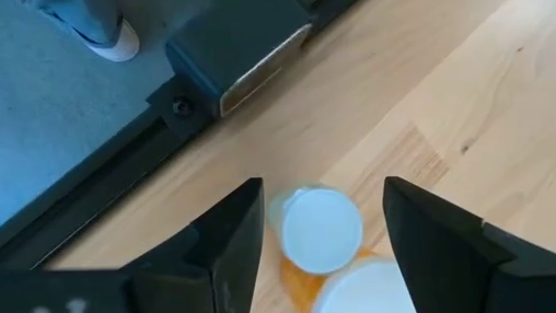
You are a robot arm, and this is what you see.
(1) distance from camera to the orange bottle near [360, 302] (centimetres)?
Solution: Approx. 11.1 centimetres.
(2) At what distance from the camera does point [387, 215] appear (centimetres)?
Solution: Approx. 10.6 centimetres.
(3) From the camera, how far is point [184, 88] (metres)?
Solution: Approx. 0.158 metres.
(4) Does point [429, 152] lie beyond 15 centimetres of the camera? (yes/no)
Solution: Yes.
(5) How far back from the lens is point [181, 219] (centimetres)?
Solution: Approx. 16.7 centimetres.
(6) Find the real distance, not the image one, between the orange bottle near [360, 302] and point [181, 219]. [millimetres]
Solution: Approx. 92 millimetres.
